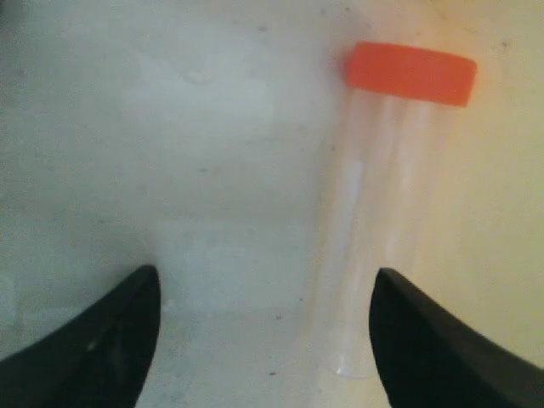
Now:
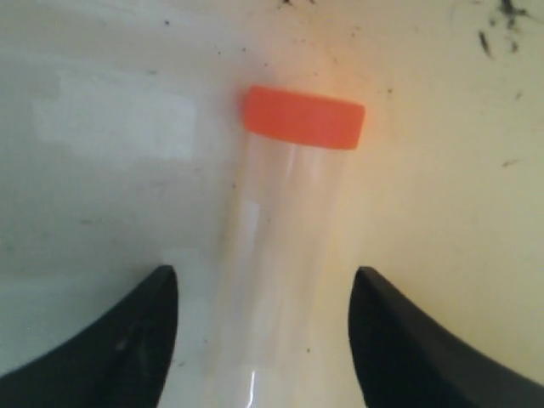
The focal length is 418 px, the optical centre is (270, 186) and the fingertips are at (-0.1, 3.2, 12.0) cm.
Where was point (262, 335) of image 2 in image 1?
[356, 300]
